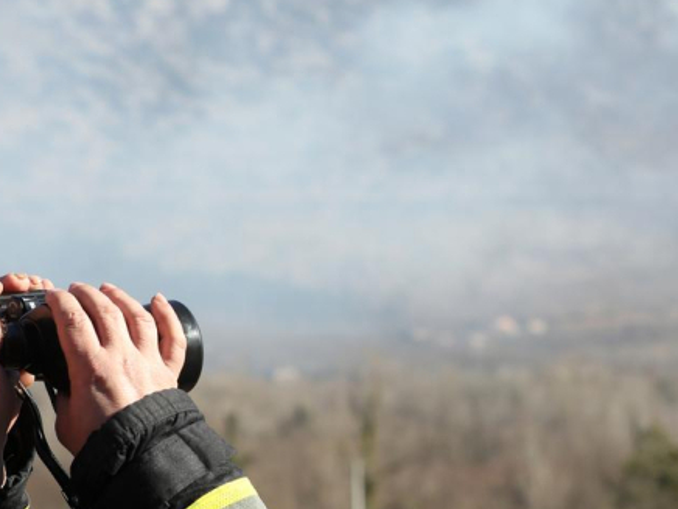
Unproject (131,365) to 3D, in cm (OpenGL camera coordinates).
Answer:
(-27, -14, -223)

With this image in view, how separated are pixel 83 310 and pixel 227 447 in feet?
0.84

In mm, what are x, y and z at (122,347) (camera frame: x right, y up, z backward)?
(-280, -121, -2236)

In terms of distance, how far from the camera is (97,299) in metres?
2.25

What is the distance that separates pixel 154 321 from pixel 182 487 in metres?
0.29

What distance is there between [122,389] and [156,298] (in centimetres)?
17

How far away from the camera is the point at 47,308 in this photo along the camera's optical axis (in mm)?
2272

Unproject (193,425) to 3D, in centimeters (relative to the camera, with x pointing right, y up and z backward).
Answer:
(-18, -22, -217)

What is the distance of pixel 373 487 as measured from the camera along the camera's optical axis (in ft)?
238

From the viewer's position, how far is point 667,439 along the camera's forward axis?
49.4 m

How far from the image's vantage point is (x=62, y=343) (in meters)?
2.21

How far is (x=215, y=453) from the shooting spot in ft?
7.10

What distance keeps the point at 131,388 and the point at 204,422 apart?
0.11 meters

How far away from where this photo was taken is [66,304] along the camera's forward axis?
2210mm

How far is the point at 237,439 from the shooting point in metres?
58.8

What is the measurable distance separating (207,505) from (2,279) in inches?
24.7

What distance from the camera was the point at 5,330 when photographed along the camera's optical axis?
7.53ft
